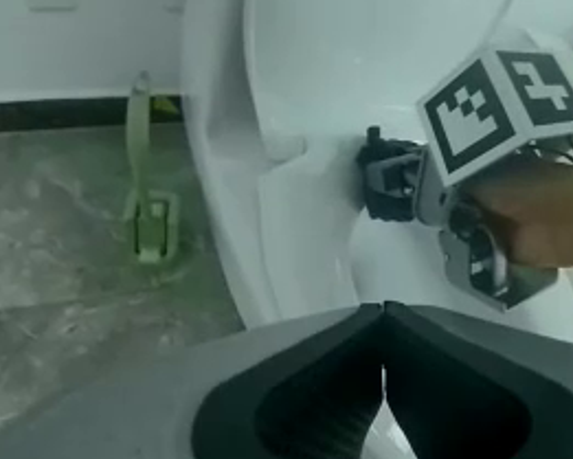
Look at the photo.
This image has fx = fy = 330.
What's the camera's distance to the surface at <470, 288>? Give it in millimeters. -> 210 millimeters.
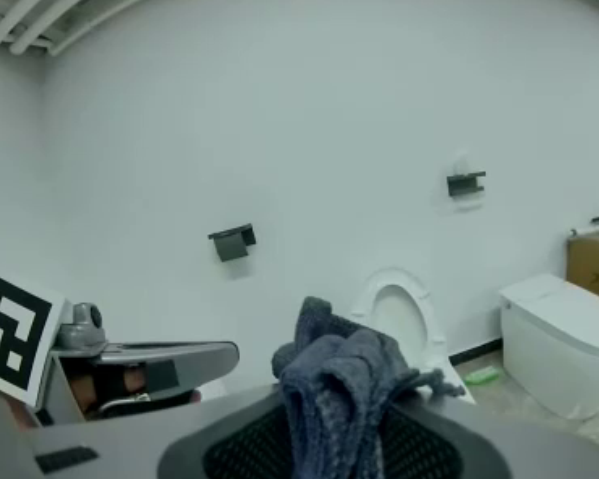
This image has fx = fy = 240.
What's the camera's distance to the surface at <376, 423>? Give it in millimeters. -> 75 millimeters.
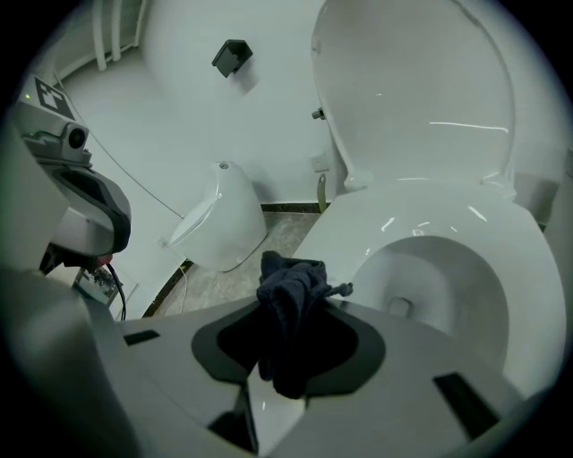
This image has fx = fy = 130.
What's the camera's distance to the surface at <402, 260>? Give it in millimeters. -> 245 millimeters.
